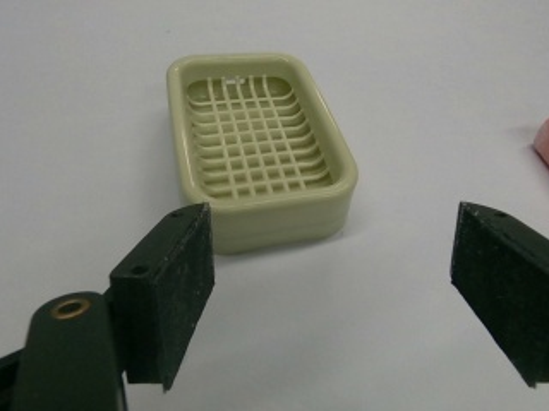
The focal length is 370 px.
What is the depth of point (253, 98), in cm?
23.3
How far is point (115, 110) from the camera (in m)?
0.233
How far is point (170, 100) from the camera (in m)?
0.198
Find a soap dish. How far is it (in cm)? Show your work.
Pixel: (266, 161)
Edges: (177, 160), (341, 134)
Apparent size = √((341 − 177)² + (160 − 134)²) = 166 px
Actual size ≈ 8.4 cm
Distance = focal length × actual size ÷ apparent size = 370 × 8.4 ÷ 166 = 18.7 cm
